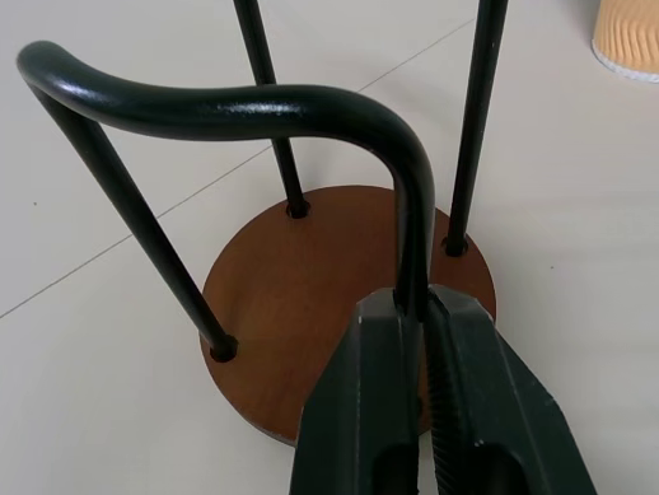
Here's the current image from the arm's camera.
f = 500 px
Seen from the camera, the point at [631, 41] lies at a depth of 23.0 cm.
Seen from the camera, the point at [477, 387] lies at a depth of 6.5 cm.
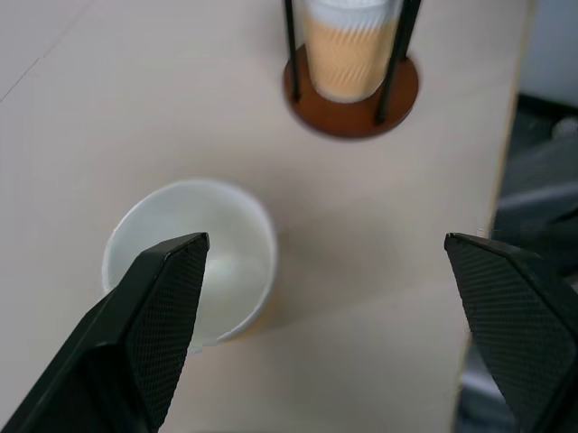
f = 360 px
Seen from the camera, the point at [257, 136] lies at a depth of 27.3 cm.
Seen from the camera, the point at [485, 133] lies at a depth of 25.6 cm.
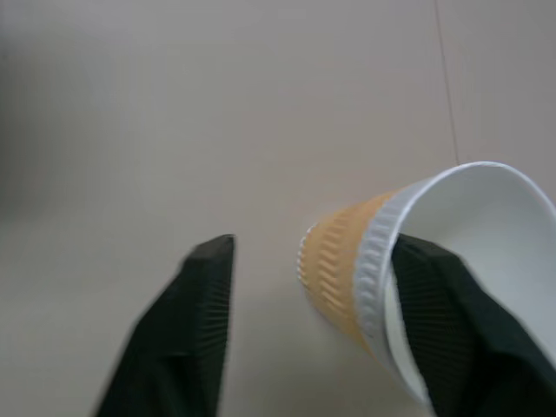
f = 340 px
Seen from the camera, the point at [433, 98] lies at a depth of 21.9 cm.
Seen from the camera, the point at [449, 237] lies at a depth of 13.7 cm.
